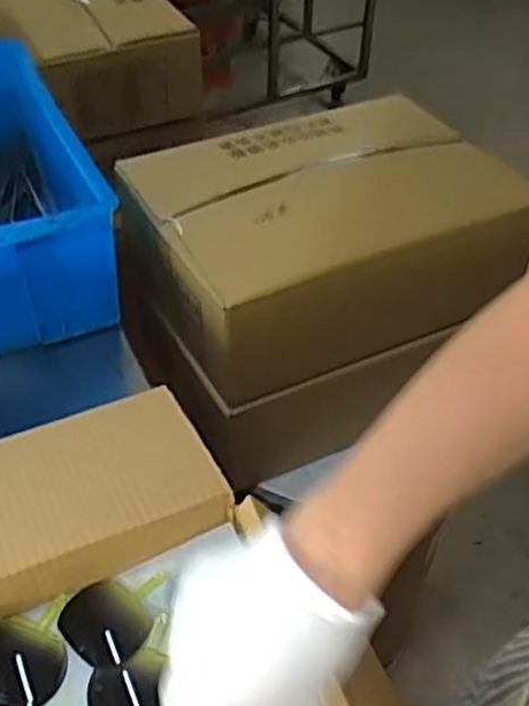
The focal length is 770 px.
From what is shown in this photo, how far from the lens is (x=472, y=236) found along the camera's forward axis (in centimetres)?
82.7

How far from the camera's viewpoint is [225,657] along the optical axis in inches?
13.17

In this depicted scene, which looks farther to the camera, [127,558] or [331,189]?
[331,189]

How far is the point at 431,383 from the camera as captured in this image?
1.248 feet

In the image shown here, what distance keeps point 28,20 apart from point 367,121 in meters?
0.646

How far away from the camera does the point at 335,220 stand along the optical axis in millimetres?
805

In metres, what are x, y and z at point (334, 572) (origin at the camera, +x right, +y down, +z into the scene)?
(0.030, 0.095, 0.324)

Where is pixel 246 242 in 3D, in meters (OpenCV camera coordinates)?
(-0.018, -0.105, 0.775)

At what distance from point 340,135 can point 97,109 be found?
0.569 m

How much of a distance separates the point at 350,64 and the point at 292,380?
6.949 ft

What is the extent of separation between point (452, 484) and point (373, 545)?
0.055m

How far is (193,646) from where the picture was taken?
1.135 feet

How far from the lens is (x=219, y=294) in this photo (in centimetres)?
73.7

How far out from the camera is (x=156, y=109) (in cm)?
138.2

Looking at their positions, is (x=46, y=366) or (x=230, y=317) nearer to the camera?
(x=230, y=317)

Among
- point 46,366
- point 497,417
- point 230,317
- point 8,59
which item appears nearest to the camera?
point 497,417

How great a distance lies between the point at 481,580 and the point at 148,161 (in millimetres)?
1023

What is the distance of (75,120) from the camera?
135.8 centimetres

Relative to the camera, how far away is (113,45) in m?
1.237

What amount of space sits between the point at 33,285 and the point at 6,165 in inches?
11.99

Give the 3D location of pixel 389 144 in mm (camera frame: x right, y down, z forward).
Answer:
(139, -228, 899)

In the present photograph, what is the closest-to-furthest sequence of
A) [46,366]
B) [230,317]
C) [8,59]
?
[230,317]
[46,366]
[8,59]

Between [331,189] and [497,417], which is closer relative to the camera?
[497,417]
